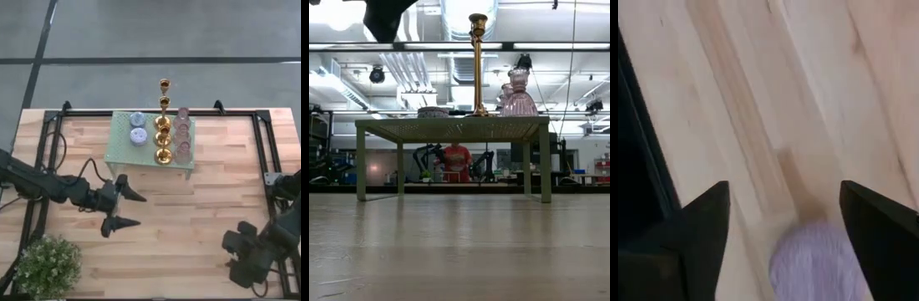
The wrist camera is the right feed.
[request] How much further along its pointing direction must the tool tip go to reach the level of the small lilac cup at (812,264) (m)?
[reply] approximately 0.039 meters
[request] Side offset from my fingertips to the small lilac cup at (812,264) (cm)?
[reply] right by 1.9 centimeters
